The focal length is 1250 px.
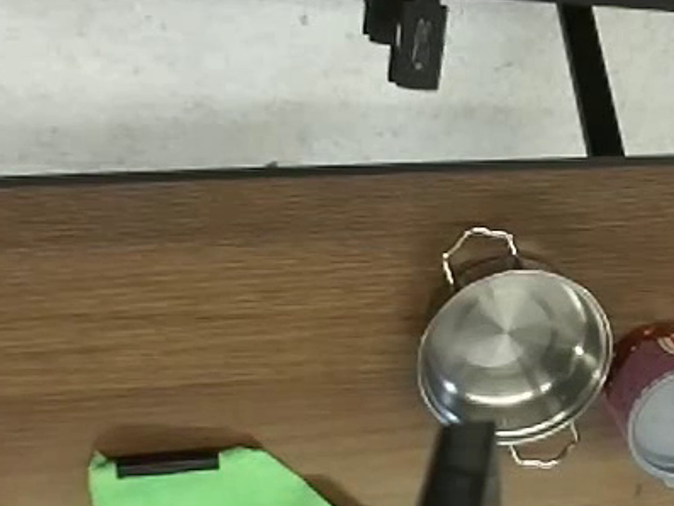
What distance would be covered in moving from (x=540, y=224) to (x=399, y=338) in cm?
9.2

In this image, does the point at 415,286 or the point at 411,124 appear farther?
the point at 411,124

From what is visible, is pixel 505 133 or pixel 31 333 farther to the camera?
pixel 505 133

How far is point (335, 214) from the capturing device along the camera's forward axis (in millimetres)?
612

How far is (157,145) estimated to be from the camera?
1.333m

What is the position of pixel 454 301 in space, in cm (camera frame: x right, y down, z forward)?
(5.6, 2.3, 60.2)

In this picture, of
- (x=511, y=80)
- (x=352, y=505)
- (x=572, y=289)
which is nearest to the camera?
(x=572, y=289)

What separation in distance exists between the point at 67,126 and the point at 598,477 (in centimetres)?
80.3

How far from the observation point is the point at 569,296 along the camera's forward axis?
586 mm

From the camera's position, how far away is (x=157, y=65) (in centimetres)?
131.2

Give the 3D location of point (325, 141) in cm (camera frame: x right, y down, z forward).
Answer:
(-0.8, -11.5, 133.9)

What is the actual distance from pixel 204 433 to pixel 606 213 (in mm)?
231

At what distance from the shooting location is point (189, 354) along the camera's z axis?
0.639 m

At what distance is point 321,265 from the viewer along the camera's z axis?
2.042 feet

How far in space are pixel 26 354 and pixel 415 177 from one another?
0.200 m

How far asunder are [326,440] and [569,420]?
0.132 m

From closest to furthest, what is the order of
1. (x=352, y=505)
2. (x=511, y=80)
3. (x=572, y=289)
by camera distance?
(x=572, y=289)
(x=352, y=505)
(x=511, y=80)

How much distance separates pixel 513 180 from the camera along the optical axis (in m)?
0.609

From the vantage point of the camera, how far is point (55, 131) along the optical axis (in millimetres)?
1328

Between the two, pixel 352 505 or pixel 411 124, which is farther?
pixel 411 124

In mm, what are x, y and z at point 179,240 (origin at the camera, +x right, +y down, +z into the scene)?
(-70, -5, 616)

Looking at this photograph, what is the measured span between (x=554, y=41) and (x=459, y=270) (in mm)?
758

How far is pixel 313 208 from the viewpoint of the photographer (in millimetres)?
612
